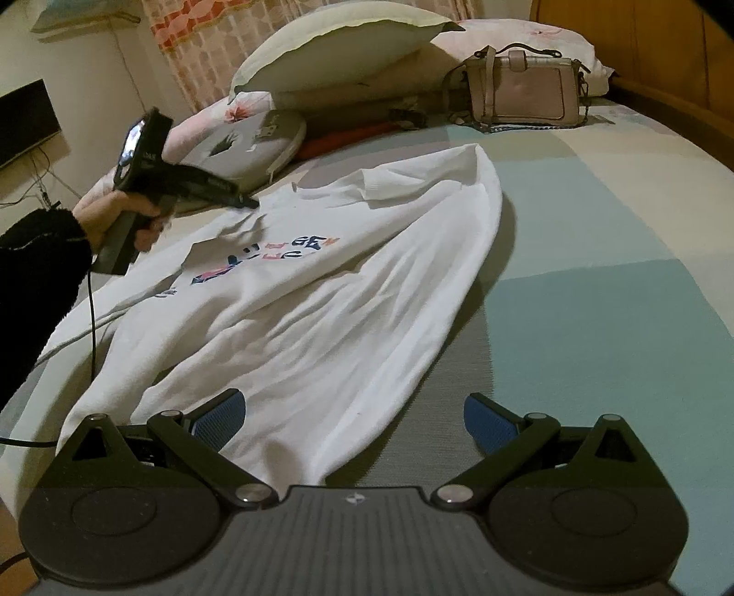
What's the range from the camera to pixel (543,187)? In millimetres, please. roughly 308 millimetres
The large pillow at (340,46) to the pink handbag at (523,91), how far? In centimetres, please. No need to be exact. roughly 34 centimetres
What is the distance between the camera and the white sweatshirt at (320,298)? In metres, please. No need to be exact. roughly 0.22 metres
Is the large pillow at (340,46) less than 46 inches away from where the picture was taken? yes
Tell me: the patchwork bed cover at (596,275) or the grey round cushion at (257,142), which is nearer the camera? the patchwork bed cover
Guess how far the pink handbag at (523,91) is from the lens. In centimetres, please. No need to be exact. roughly 45 centimetres
